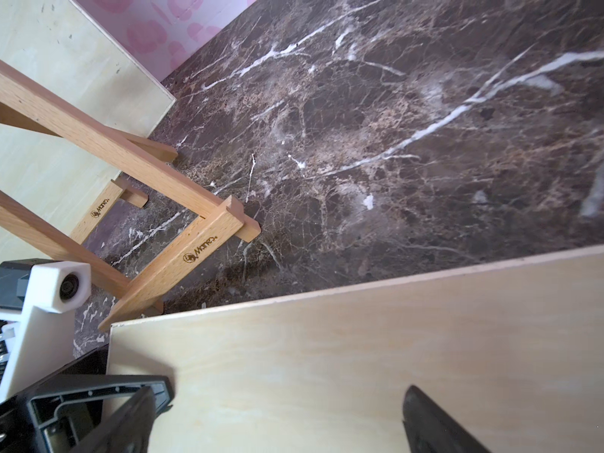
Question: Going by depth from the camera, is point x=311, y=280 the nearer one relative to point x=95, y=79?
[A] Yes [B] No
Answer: [A]

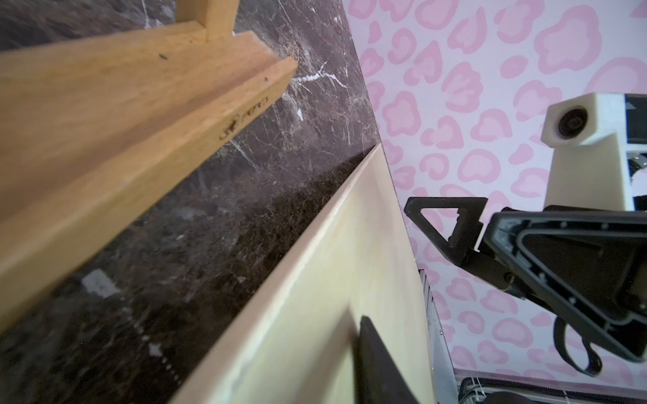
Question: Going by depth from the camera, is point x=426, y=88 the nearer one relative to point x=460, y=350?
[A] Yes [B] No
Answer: [A]

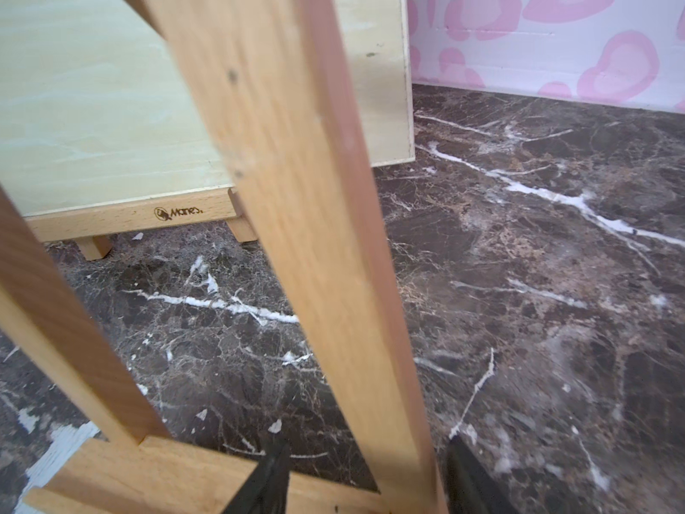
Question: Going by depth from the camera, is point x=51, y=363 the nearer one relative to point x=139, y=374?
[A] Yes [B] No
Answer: [A]

